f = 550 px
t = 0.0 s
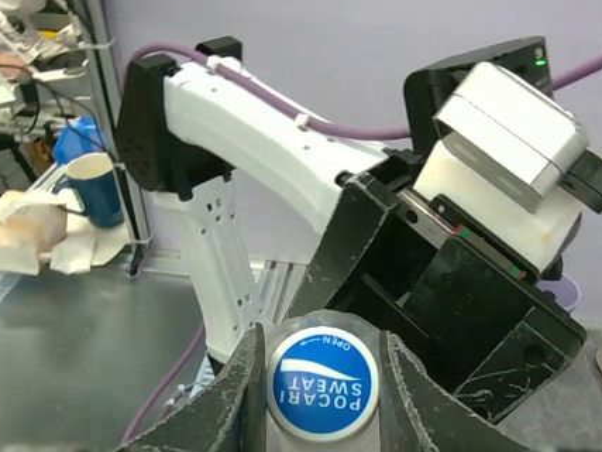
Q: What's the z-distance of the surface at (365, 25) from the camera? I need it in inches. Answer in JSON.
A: {"answer_in": 27.3}
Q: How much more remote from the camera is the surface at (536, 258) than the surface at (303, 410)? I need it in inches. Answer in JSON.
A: {"answer_in": 4.1}
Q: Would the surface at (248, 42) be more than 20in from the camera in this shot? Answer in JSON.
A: {"answer": true}
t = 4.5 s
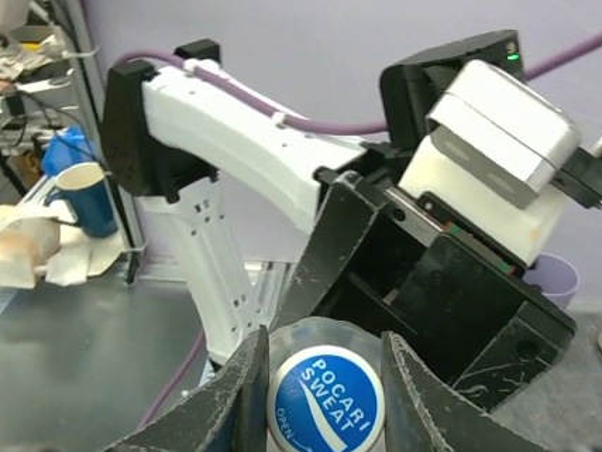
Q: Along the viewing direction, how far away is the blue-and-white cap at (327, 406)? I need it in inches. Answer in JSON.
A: {"answer_in": 4.4}
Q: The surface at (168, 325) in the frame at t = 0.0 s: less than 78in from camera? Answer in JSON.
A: {"answer": true}
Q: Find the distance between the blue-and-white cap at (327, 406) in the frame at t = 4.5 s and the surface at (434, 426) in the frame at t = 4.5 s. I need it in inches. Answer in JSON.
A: {"answer_in": 1.4}
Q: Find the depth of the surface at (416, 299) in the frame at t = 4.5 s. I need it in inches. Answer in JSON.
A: {"answer_in": 8.6}
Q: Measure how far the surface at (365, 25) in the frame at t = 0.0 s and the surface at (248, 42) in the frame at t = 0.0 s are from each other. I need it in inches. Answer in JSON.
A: {"answer_in": 6.0}
